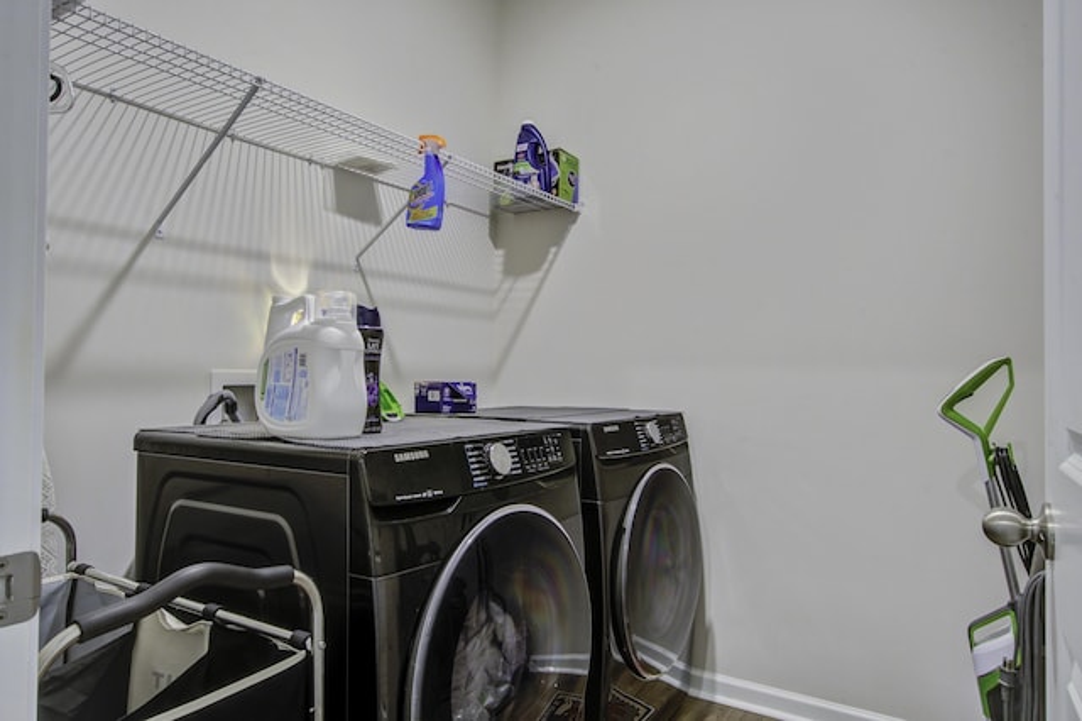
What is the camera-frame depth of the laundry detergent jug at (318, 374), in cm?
125.0
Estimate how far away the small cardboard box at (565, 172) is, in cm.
234.8
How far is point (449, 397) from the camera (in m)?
2.086
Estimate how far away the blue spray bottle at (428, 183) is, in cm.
185.9
